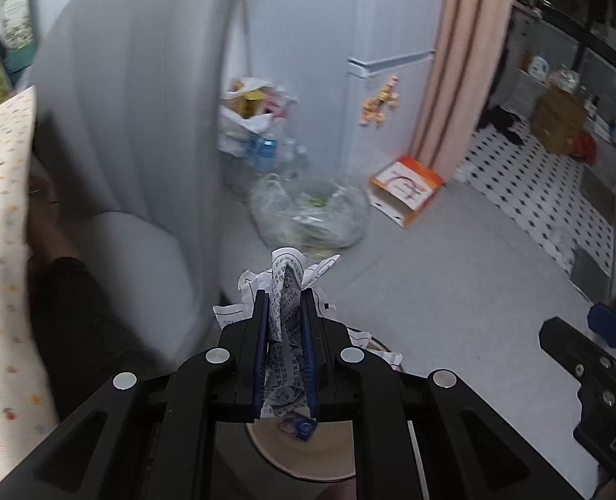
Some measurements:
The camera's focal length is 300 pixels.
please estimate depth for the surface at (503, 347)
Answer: 854 mm
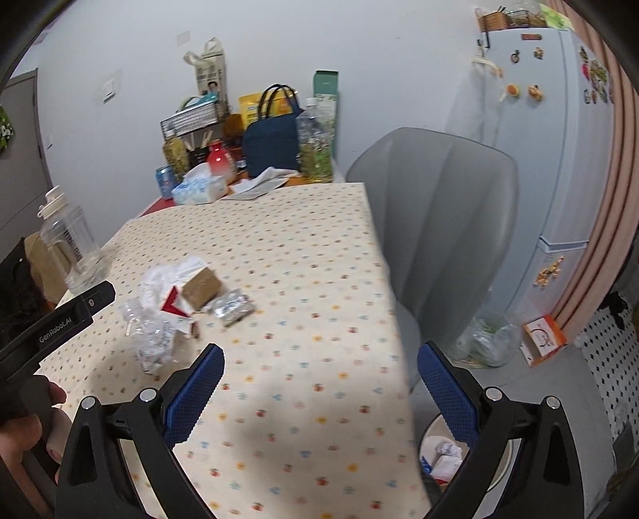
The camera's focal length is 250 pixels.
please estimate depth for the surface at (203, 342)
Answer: 250 mm
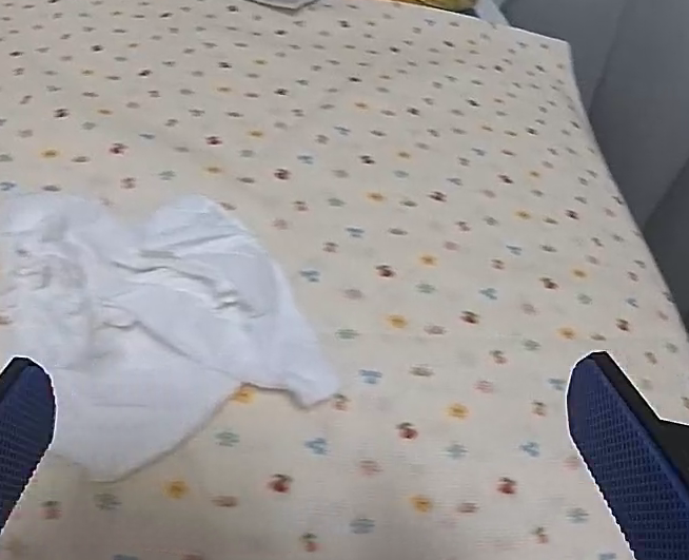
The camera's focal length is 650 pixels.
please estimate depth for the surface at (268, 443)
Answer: 236 mm
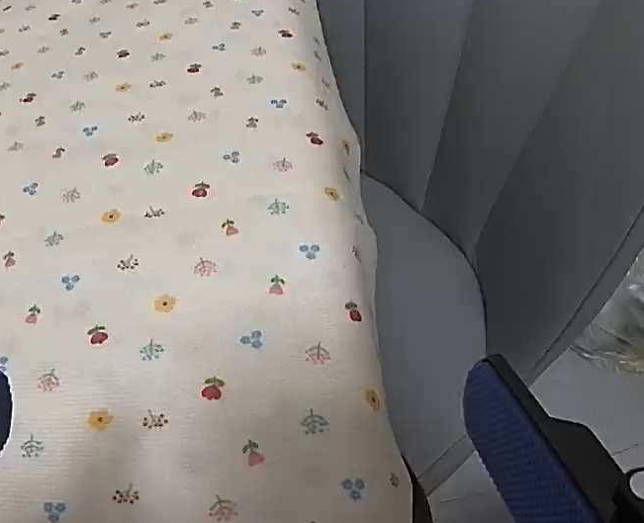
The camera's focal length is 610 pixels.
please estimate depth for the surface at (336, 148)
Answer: 267 mm
